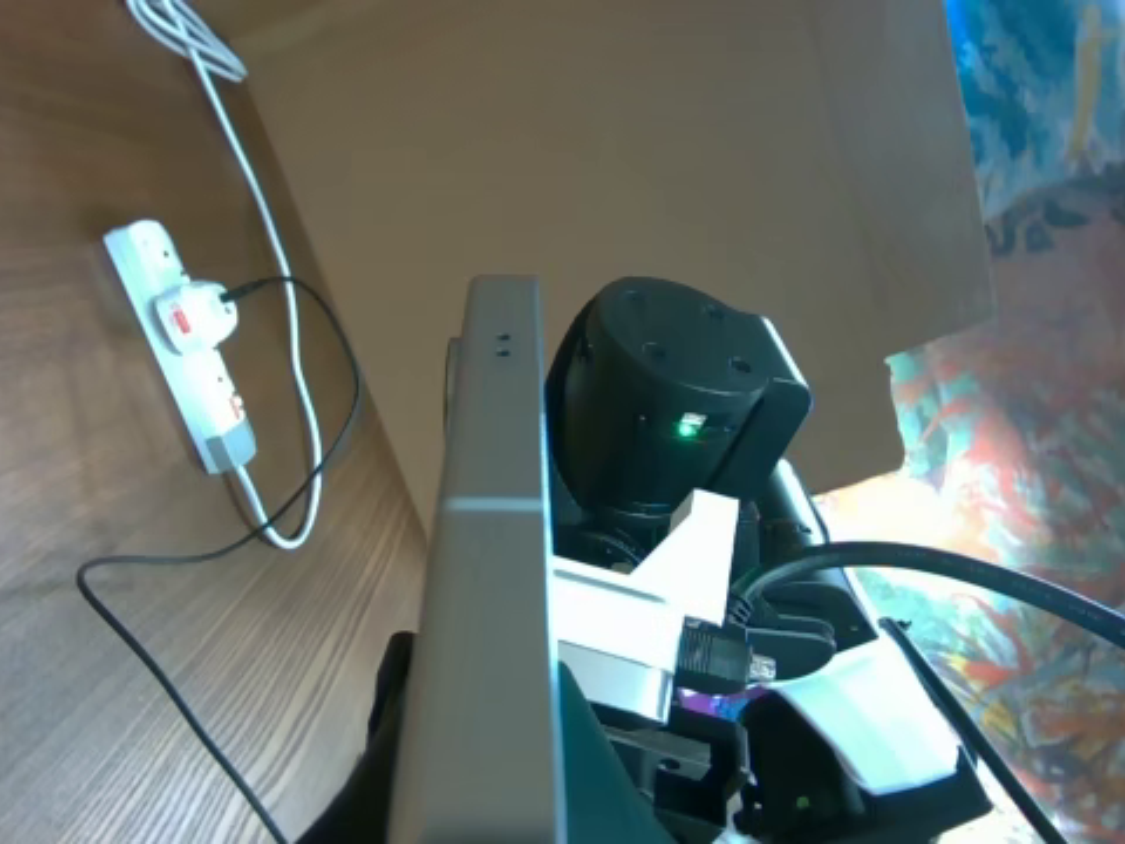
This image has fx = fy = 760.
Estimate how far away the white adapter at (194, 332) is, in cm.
59.5
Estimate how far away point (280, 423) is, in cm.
75.1
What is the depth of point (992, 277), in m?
0.879
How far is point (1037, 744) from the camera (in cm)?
269.4
